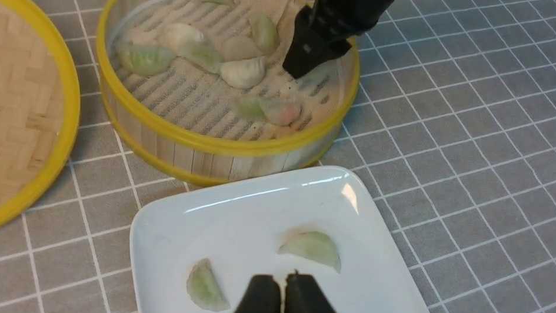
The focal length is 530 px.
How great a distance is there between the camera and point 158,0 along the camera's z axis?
1.948 feet

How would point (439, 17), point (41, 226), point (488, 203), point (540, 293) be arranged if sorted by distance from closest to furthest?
point (41, 226)
point (540, 293)
point (488, 203)
point (439, 17)

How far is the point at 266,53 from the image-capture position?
57.5cm

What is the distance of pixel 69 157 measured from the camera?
498mm

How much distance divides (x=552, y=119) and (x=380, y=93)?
0.222 metres

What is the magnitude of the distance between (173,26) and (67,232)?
232mm

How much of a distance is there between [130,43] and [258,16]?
5.49 inches

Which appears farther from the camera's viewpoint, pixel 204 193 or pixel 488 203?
pixel 488 203

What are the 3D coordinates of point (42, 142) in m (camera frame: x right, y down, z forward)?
(-0.211, -0.012, 0.477)

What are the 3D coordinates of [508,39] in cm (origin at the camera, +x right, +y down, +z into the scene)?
(31.2, -15.8, 73.5)

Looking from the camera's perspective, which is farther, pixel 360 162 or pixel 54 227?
pixel 360 162

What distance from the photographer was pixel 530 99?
0.677 metres

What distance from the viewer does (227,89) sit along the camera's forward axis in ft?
1.794

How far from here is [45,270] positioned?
43.4 cm

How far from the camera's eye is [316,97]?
1.847 ft

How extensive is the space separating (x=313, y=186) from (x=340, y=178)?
2.7 centimetres

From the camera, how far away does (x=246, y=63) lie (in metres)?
0.538

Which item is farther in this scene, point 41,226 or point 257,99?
point 257,99

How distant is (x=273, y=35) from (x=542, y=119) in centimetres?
34.8

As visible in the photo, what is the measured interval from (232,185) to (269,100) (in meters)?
0.102

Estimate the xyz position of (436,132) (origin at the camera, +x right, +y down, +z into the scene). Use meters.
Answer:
(0.181, -0.027, 0.612)

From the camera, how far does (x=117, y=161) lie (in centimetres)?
50.6

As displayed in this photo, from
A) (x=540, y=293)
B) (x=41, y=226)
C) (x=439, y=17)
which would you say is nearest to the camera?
(x=41, y=226)
